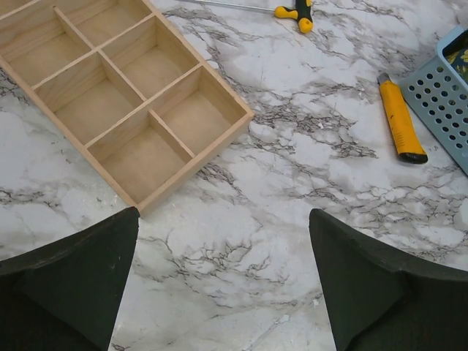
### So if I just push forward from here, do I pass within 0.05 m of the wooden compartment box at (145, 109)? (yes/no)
No.

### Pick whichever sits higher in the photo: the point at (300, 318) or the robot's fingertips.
The robot's fingertips.

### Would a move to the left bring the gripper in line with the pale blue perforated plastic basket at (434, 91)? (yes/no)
No.

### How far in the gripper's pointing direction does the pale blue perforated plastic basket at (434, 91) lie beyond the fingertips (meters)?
Roughly 0.249 m.

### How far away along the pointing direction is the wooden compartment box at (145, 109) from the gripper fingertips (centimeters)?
Roughly 15.9 cm.

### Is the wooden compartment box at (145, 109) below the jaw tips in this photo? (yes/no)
No.

